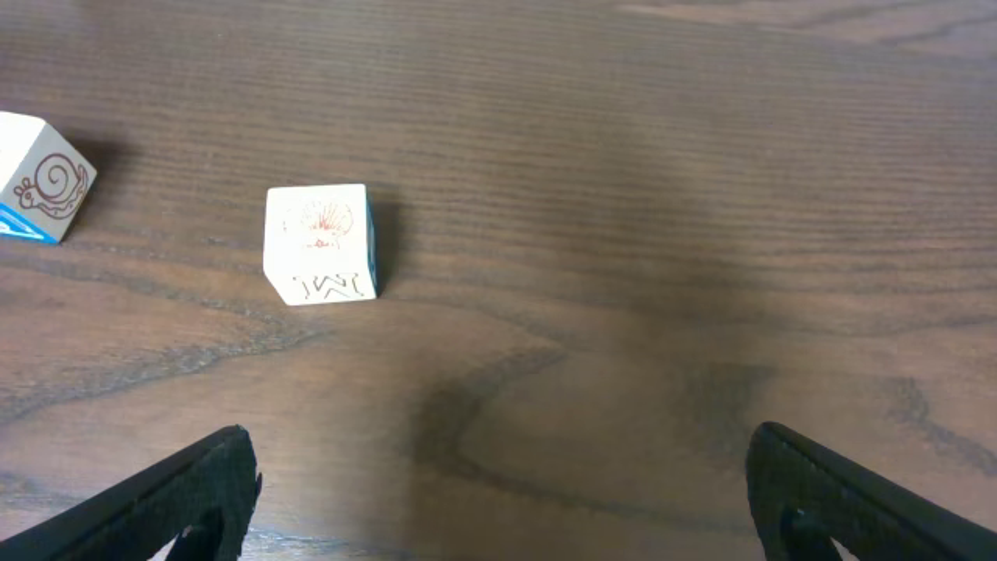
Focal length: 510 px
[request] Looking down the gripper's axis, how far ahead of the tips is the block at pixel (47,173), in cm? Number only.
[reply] 8.6
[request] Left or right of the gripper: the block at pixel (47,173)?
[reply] left
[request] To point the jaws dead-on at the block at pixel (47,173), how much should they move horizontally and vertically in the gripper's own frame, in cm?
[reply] left 14.3 / up 3.5
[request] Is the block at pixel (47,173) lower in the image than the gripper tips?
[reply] no
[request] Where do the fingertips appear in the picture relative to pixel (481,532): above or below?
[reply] above
